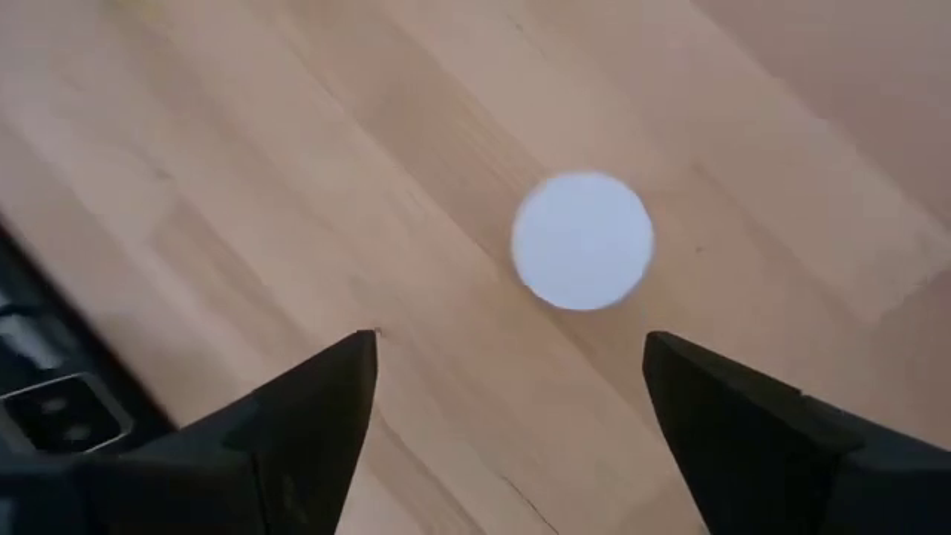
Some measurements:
Counting only the direction the gripper points, the round white cap is ahead of the jaw tips by 51 mm.
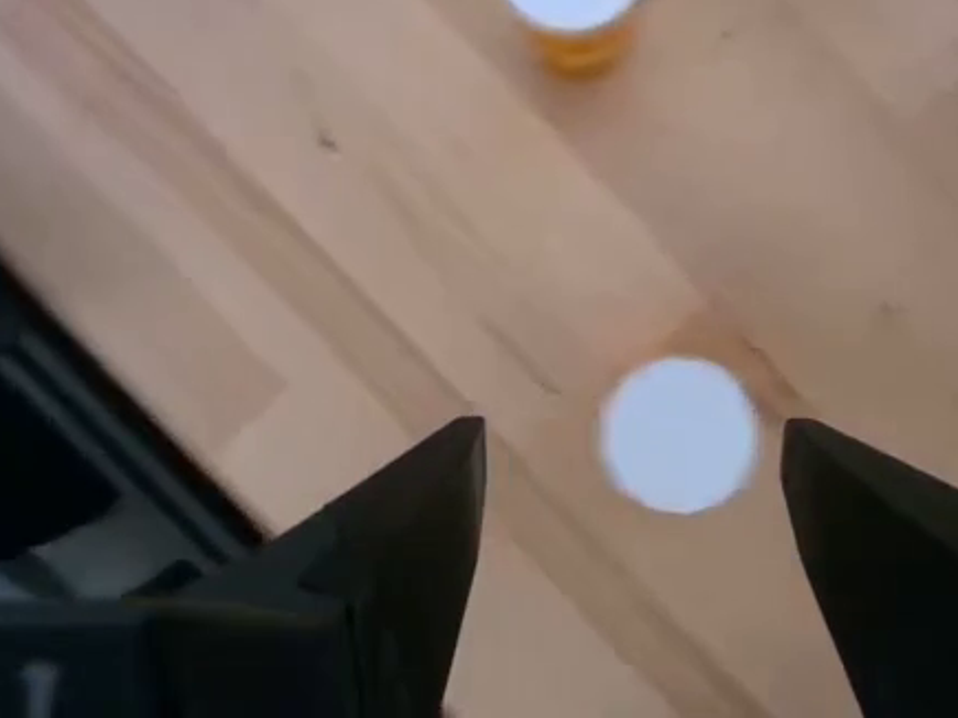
Counting only the direction the gripper points, the white-capped bottle located at (x=679, y=437) is ahead of the jaw tips by 86 mm.
